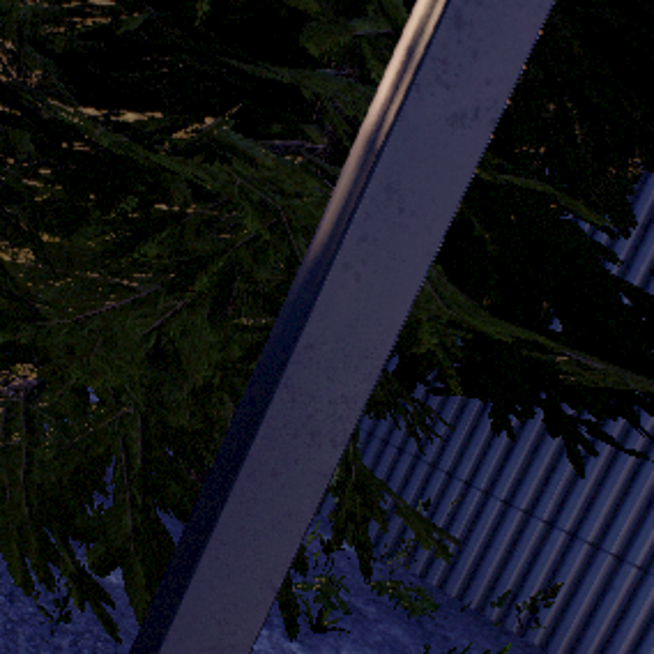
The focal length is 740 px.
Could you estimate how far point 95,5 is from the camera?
473 cm

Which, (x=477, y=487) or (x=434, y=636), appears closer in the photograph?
(x=434, y=636)

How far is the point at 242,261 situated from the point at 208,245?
0.24 metres

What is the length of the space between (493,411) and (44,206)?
11.6 ft

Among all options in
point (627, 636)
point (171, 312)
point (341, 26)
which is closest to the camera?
point (341, 26)

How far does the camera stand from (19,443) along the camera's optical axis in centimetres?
268

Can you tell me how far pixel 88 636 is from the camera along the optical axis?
3046 mm

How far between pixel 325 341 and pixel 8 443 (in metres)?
1.83

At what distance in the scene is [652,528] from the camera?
251 inches

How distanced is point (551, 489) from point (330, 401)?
5.80m

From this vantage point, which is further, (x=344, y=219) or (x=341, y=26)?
(x=341, y=26)

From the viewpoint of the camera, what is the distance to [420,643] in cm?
510

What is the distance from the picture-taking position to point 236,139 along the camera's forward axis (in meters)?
4.53

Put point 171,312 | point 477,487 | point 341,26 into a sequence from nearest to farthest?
point 341,26 < point 171,312 < point 477,487

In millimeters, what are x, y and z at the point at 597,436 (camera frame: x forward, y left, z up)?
(6611, -2171, -947)

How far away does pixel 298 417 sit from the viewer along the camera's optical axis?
1355mm

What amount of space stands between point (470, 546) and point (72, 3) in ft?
17.9

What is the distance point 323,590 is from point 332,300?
3793 millimetres

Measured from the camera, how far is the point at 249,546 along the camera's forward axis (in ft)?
4.44

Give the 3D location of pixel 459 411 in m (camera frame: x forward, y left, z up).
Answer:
(7.21, -1.17, -0.82)

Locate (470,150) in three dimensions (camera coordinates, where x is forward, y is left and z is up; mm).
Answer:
(1402, -236, 303)

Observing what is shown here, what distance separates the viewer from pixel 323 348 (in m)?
1.36

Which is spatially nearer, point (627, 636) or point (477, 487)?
point (627, 636)
